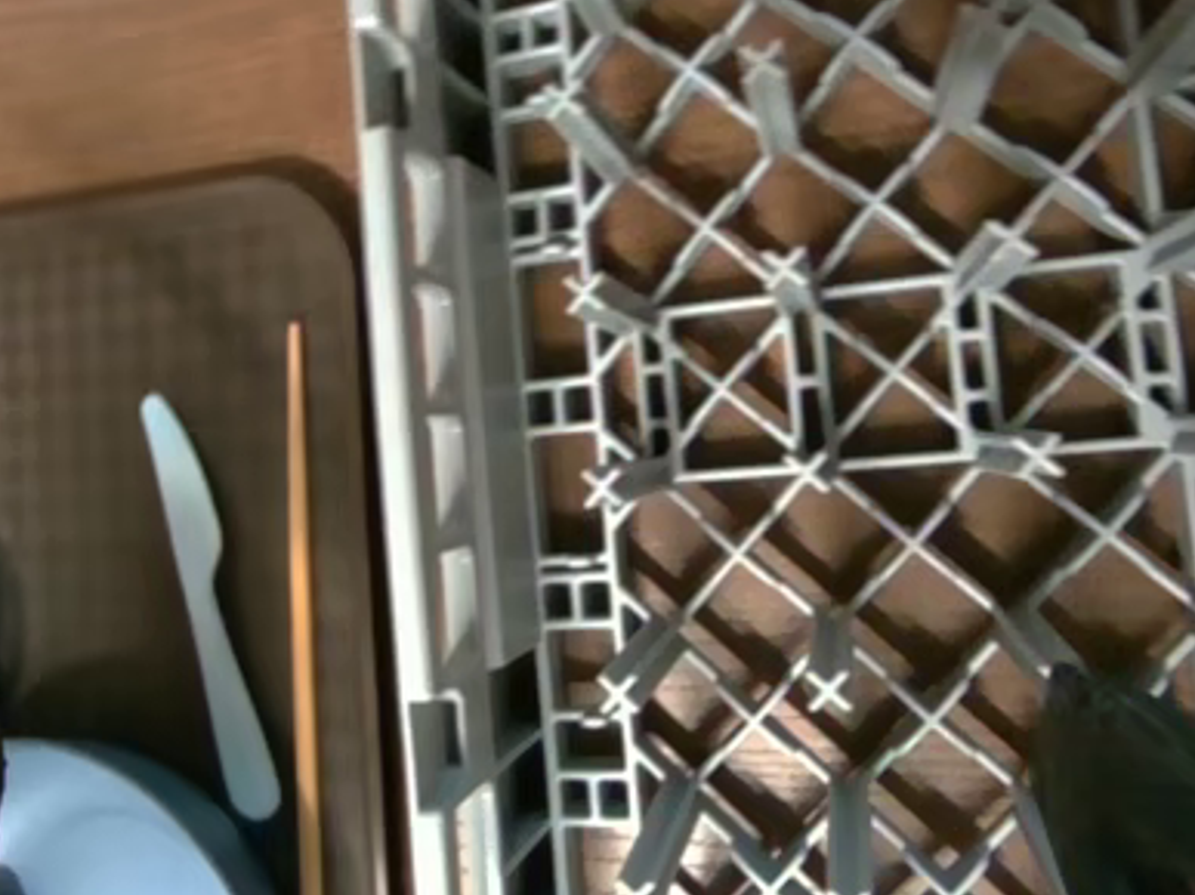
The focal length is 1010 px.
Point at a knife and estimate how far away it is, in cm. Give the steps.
Location: (174, 458)
Opposite edges: (164, 400), (259, 818)
Apparent size = √((259 − 164)² + (818 − 400)²) = 429 px
Real size ≈ 16.9 cm
Depth = focal length × real size ÷ apparent size = 1010 × 16.9 ÷ 429 = 39.8 cm
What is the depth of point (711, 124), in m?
0.34
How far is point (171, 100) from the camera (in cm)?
42.0
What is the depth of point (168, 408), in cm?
40.8
